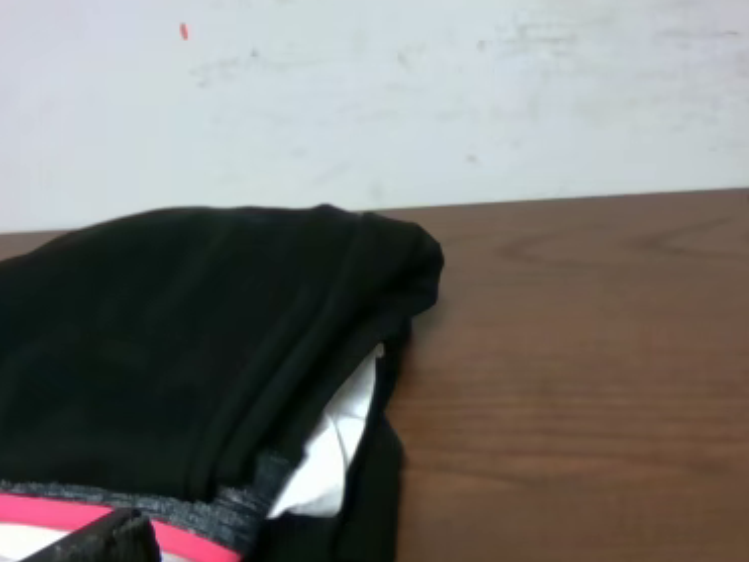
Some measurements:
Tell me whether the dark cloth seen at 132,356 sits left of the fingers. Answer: yes
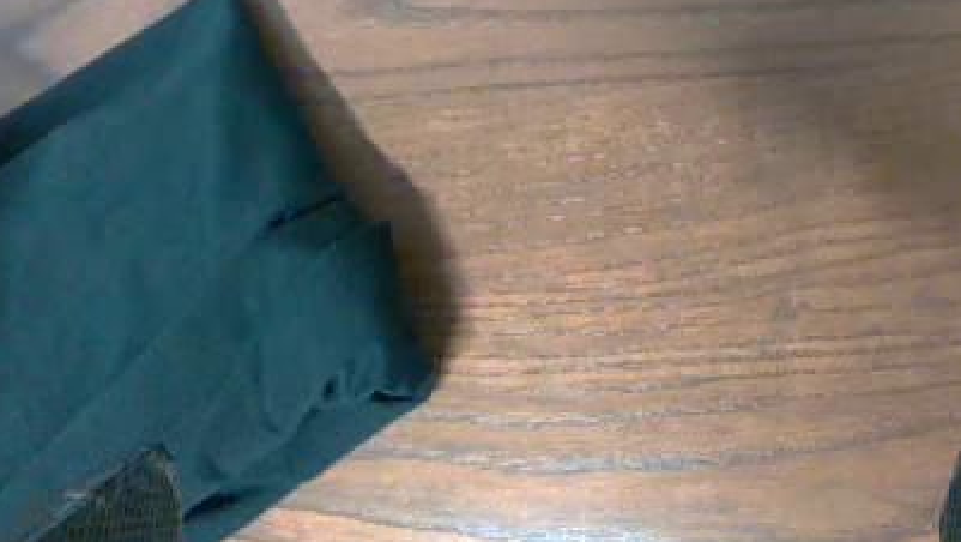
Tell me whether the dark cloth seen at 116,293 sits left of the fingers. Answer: yes
